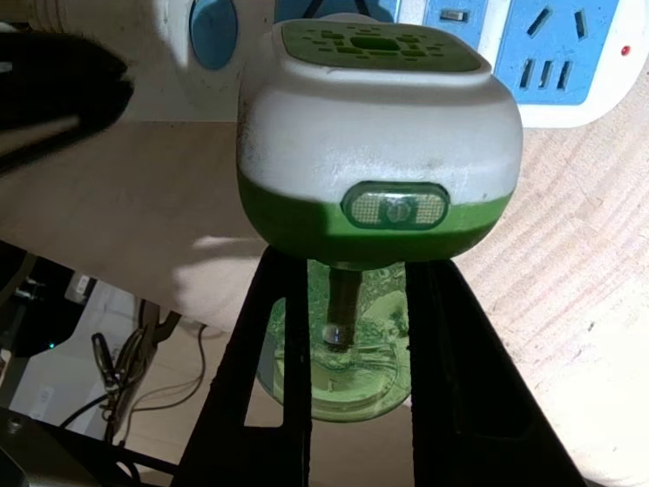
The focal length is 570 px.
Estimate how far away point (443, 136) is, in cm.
9.2
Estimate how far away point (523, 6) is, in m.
0.164
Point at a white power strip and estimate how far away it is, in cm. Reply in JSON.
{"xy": [120, 3], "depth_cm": 15.3}
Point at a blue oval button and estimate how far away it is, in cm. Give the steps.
Pixel: (213, 23)
Edges: (189, 28), (237, 28)
Apparent span = 237 - 189 = 48 px
Physical span ≈ 1.3 cm
Depth = focal length × physical span / apparent span = 570 × 1.3 / 48 = 15.4 cm
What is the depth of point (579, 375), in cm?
29.6
